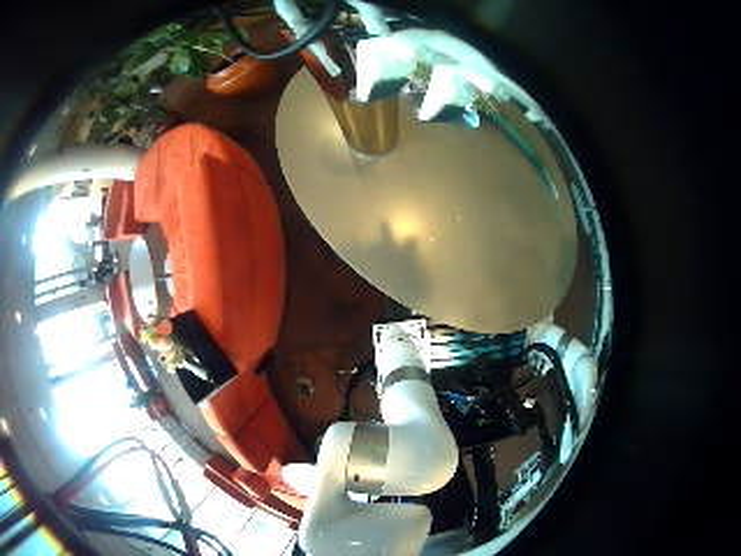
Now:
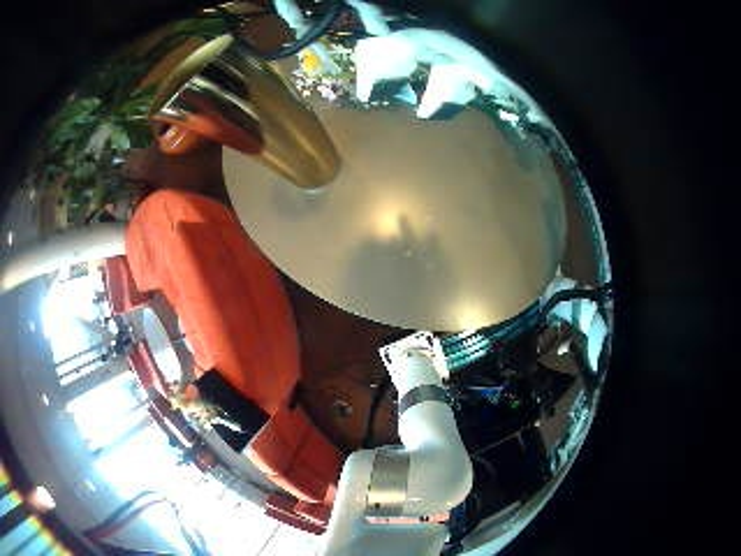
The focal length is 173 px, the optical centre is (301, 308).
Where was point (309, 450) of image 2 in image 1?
[262, 418]
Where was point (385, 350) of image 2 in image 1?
[378, 328]
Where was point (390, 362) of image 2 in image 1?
[379, 341]
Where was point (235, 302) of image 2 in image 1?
[235, 248]
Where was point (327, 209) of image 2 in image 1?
[372, 177]
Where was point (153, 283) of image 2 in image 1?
[154, 214]
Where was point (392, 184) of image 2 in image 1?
[436, 179]
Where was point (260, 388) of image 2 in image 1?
[235, 341]
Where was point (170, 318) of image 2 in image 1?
[159, 254]
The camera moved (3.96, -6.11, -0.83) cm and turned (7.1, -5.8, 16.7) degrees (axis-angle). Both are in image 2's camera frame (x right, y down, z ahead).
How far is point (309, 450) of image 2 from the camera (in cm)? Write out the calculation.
Same point in image 1: (262, 418)
Lens distortion: too large to triangulate
Depth ≈ 121.6 cm
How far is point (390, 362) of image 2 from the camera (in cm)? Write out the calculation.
Same point in image 1: (379, 341)
Lens distortion: too large to triangulate
Depth ≈ 37.2 cm
